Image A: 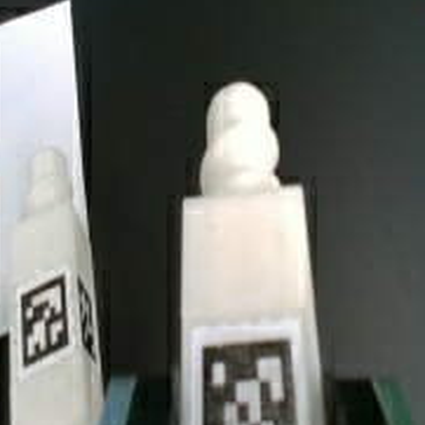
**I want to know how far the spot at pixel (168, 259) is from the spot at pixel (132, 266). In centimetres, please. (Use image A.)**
1.9

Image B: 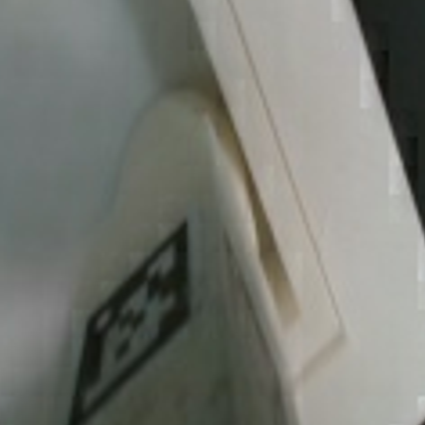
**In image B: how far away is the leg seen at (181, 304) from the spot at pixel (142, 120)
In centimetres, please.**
6.7

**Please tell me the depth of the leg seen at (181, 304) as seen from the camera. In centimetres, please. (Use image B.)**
8.1

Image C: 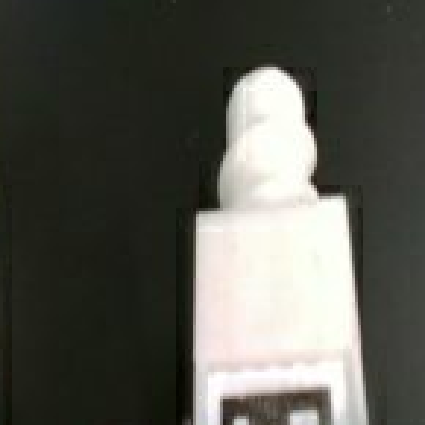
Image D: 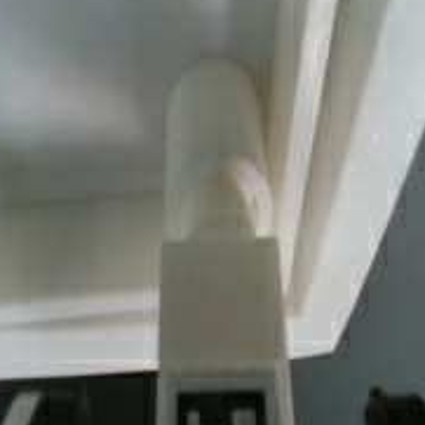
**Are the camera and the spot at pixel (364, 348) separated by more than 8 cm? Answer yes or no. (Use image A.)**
yes

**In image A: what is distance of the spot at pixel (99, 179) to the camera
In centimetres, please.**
21.9

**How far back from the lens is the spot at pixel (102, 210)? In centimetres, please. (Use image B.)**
14.9

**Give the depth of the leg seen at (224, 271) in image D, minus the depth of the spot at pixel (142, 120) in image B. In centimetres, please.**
-5.1

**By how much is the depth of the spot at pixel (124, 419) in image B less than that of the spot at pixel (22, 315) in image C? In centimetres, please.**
5.4

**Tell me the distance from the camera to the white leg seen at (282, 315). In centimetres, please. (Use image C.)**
7.6

